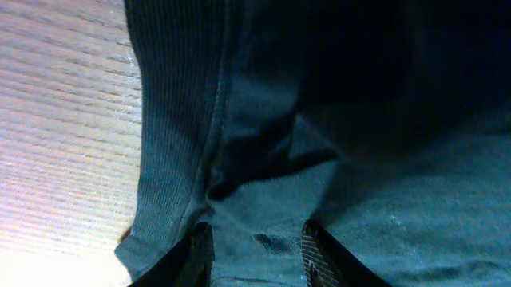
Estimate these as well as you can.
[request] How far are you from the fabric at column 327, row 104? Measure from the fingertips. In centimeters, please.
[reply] 5.5 centimeters.
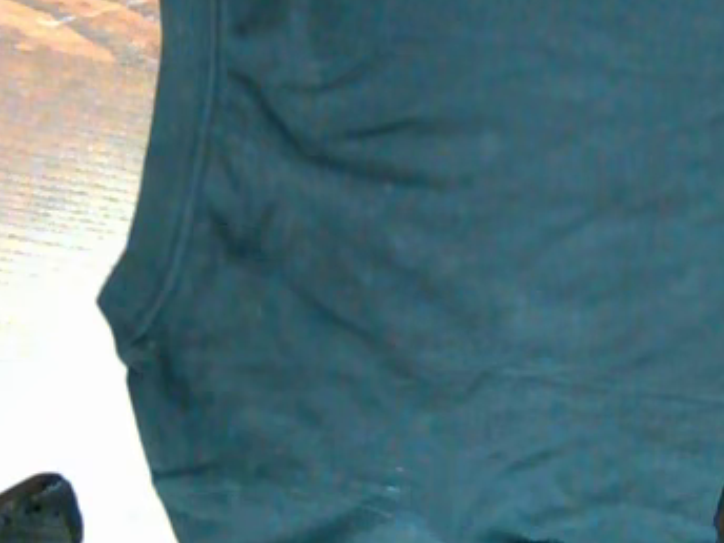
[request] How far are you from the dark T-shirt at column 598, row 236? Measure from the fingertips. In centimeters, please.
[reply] 23.6 centimeters.
